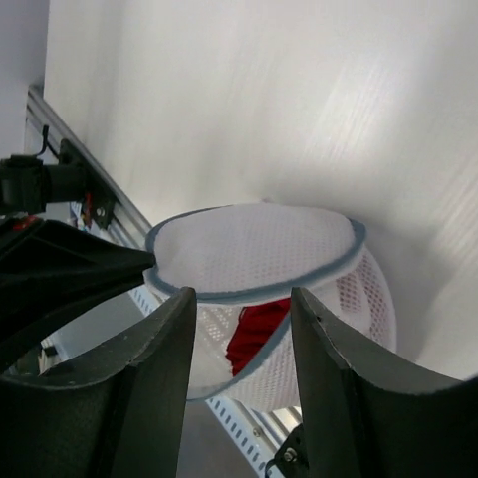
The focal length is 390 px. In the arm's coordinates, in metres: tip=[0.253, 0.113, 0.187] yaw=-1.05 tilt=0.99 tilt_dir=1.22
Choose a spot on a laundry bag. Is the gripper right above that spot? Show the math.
Laundry bag: pixel (244, 254)
Going straight down, the gripper lands at: (419, 240)
Gap right in the picture: about -0.077 m
Gap up in the picture: about -0.008 m
Picture right, in the arm's axes = (cos(yaw), sin(yaw)) = (cos(-1.05), sin(-1.05)) = (0.498, -0.867)
Picture up, in the arm's axes = (-sin(yaw), cos(yaw)) = (0.867, 0.498)
Move = gap right * picture right + gap up * picture up = -0.077 * (0.498, -0.867) + (-0.008) * (0.867, 0.498) = (-0.045, 0.063) m
Target = tip + move = (0.253, 0.113) + (-0.045, 0.063) = (0.208, 0.176) m
Distance to move = sqrt((-0.045)^2 + 0.063^2) = 0.077 m
Lined up (within 0.02 m)? 0.077 >= 0.02, so no
